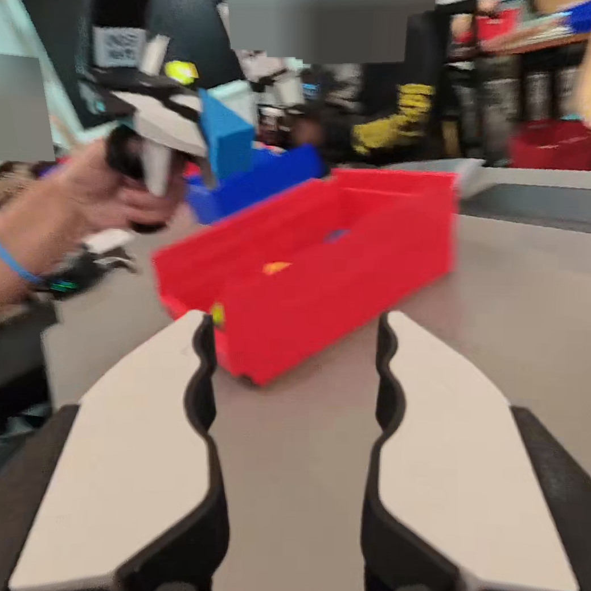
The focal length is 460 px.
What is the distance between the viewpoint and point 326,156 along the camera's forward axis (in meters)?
1.32

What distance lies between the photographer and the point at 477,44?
107.8 cm

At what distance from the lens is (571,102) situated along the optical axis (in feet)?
12.21

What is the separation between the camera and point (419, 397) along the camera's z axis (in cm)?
9.1

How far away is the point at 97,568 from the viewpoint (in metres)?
0.06

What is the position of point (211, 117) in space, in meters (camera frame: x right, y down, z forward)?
(-0.054, -0.110, 0.310)

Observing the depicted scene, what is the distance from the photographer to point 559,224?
1.802ft

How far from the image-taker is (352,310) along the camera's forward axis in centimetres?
45.6

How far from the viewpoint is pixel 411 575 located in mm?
64

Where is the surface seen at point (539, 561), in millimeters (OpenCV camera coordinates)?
(34, 37, 60)

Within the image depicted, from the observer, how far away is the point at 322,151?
4.318 feet

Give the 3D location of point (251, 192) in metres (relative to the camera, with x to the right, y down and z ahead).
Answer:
(-0.099, -0.220, 1.060)
